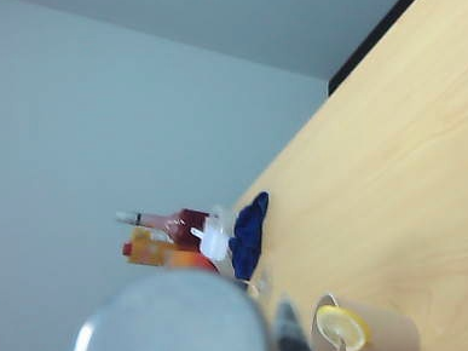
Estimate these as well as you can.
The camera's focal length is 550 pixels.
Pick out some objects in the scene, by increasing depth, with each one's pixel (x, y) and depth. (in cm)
- blue cloth: [246, 243]; 115.3 cm
- red bottle: [178, 226]; 135.6 cm
- orange juice bottle: [142, 248]; 144.4 cm

